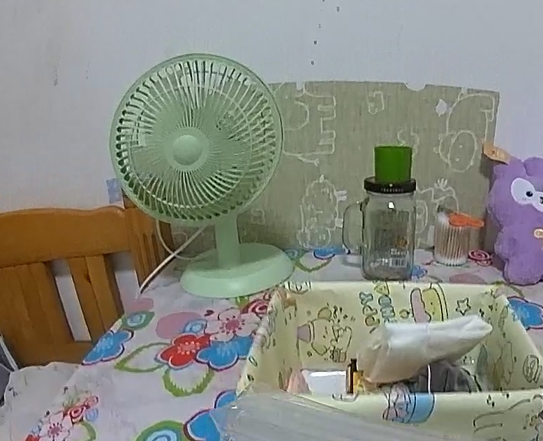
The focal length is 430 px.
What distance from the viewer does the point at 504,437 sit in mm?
206

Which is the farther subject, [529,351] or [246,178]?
[246,178]

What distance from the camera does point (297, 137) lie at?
0.704 m

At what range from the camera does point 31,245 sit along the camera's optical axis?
0.809 meters

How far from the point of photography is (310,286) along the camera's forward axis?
0.362 meters

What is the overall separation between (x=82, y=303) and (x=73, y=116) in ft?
1.211

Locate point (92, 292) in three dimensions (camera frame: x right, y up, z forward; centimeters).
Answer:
(-36.8, -12.0, 81.4)

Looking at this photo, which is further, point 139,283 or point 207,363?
point 139,283

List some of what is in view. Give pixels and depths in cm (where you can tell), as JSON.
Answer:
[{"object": "glass jar", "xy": [390, 234]}, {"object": "green fan", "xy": [202, 178], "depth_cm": 50.6}]

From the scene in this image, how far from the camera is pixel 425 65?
2.078 ft

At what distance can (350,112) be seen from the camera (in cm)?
67.7

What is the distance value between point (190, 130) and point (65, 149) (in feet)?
1.399

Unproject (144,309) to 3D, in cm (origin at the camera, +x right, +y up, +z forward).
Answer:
(-18.1, -11.4, 58.0)

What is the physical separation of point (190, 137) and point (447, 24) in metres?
0.438

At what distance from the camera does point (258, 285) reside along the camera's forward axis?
601 mm

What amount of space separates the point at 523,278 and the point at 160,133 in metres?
0.526

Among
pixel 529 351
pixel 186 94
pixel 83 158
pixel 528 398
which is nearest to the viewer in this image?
pixel 528 398

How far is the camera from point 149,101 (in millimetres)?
492
